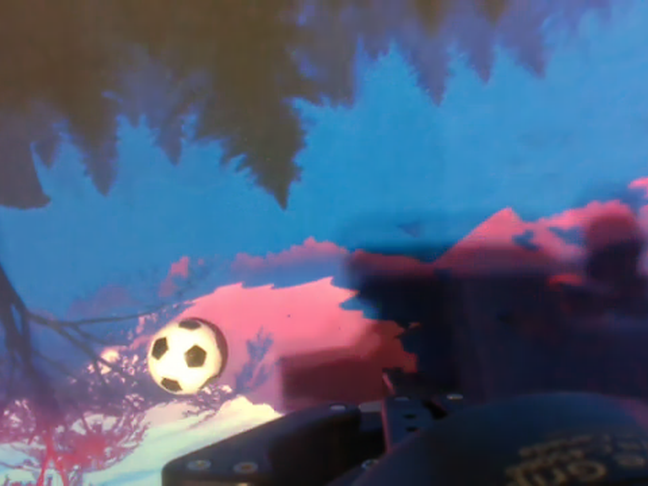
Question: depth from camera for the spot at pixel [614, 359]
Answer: approximately 26.1 centimetres

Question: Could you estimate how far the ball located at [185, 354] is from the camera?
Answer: approximately 27.1 centimetres

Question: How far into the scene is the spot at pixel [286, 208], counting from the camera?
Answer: approximately 26.2 centimetres

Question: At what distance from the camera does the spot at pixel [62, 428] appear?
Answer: approximately 27.5 centimetres

